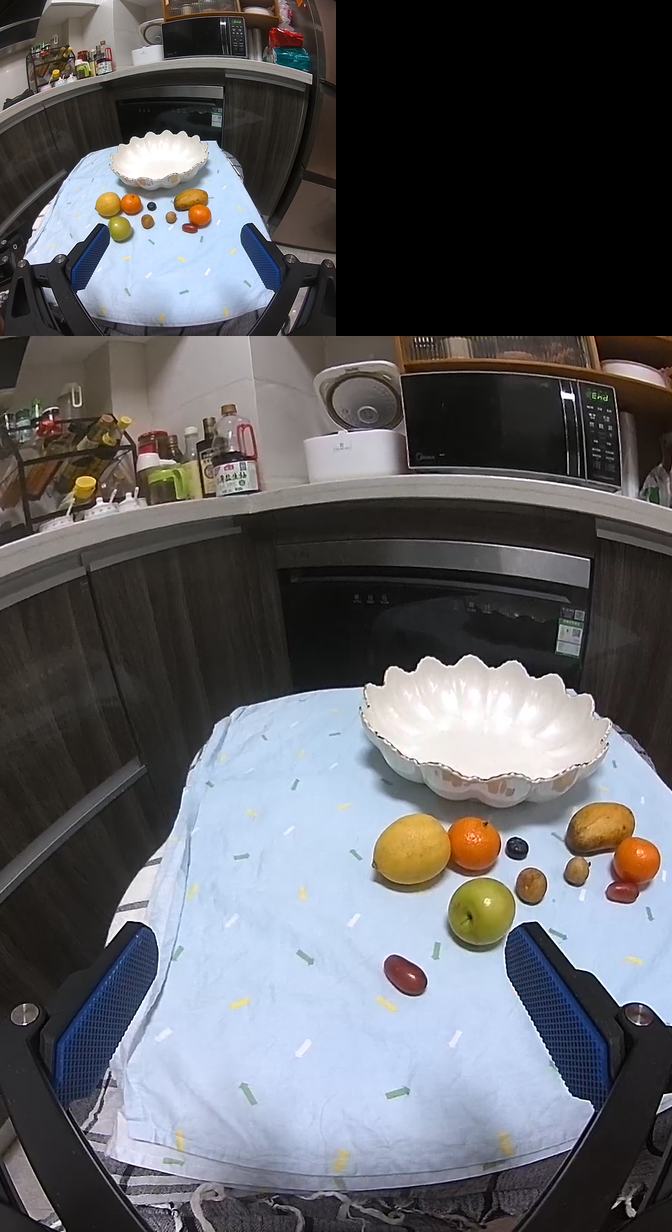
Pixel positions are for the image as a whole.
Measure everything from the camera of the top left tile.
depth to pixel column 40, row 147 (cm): 54
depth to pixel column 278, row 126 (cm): 50
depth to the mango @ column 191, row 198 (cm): 33
